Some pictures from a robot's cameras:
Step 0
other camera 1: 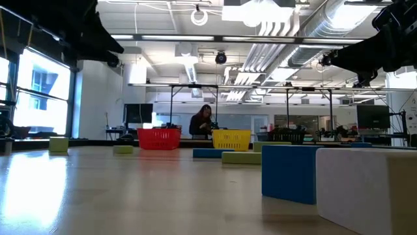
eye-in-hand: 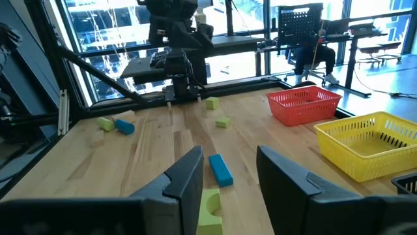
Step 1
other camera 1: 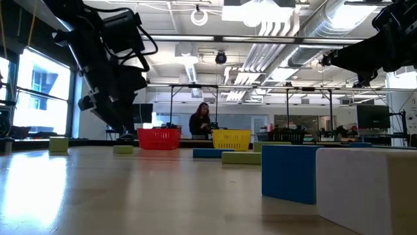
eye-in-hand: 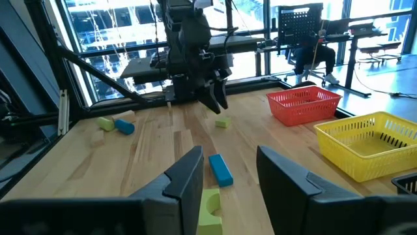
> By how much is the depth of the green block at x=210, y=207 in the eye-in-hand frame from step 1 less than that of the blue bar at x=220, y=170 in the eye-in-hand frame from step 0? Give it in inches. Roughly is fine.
3 inches
